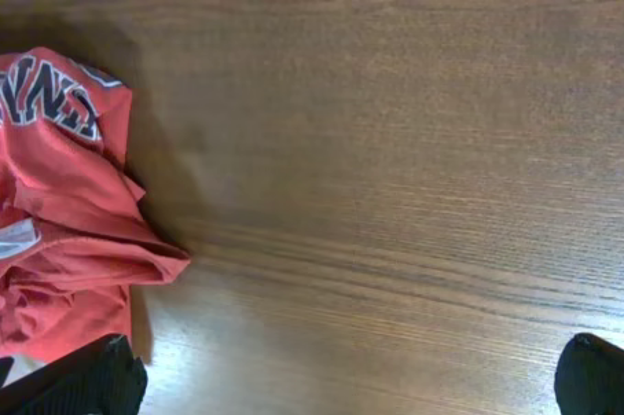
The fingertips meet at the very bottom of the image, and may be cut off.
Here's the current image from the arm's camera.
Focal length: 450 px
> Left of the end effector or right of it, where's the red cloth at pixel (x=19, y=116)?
Left
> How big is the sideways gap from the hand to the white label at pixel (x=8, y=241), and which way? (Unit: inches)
Left: 9.2 in
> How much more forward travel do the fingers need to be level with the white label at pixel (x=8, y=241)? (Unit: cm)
~20.2 cm
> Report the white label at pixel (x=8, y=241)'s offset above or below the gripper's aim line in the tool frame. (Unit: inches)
Down: 2.0 in
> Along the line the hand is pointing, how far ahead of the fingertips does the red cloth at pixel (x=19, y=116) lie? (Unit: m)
~0.220 m
